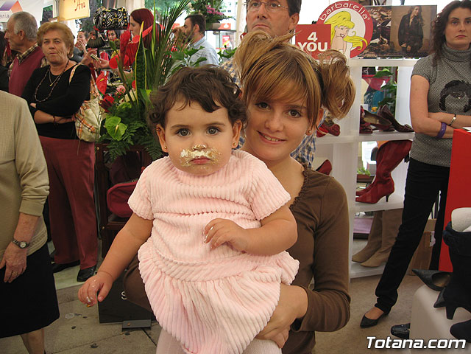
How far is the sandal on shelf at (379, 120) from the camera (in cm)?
318.0
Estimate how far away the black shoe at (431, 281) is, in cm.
134.9
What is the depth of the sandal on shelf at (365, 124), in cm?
311.5
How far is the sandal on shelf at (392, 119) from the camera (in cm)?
317.0
